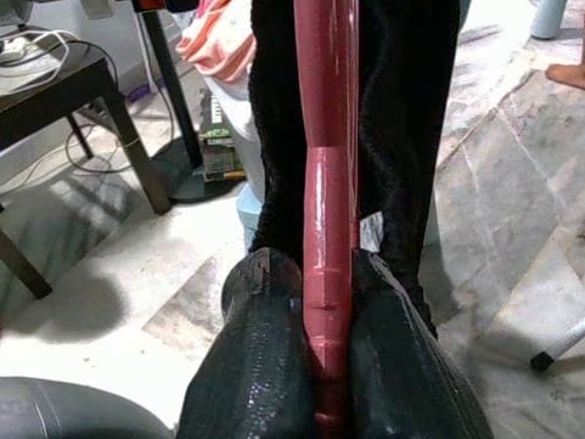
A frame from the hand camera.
Depth-wise, of point column 228, row 238 and point column 500, row 426, the nearer is point column 500, row 426.
In the depth comparison of point column 9, row 432 and point column 135, row 251, the closer one is point column 9, row 432.
Point column 232, row 202 is at a depth of 123 cm.
From the look of it, point column 533, row 96 is 133 cm from the camera.
From the lens, point column 187, row 303 is about 104 cm away.
The segment joining point column 187, row 303 and point column 232, row 202 has a length of 30 cm.
